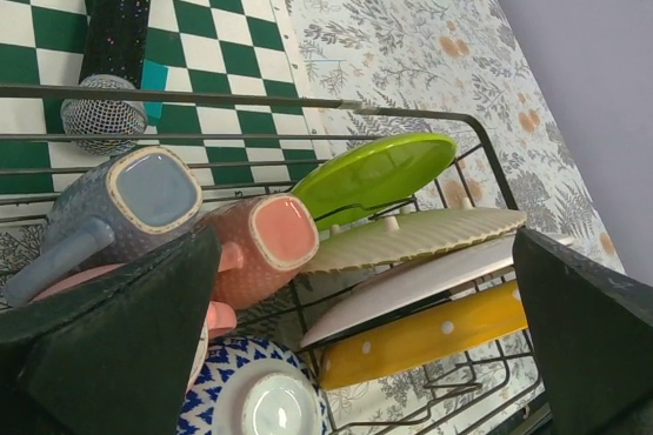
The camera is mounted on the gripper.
the blue-patterned bowl located at (254, 403) is the destination; in depth from the camera, the dish rack located at (452, 383) goes closer
The dish rack located at (452, 383) is, relative to the gripper in this image, on the right.
Left/right direction to push the dish rack located at (452, 383) to the blue-patterned bowl located at (254, 403): left.
Toward the lime-green plate located at (375, 175), the dish rack located at (452, 383) needs a camera-frame move of 73mm left, 195mm up and 107mm back.
The blue-patterned bowl located at (254, 403) is the target; the vertical direction the lime-green plate located at (375, 175) needs to travel in the image is down.
